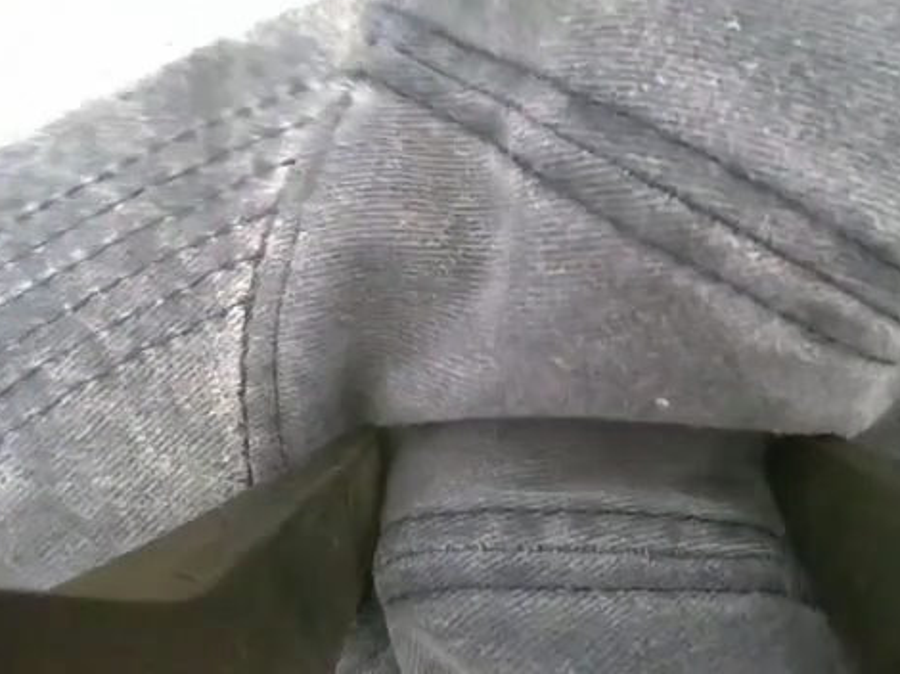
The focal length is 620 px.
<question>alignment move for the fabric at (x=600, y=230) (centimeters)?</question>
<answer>0 to the right, then 4 up</answer>
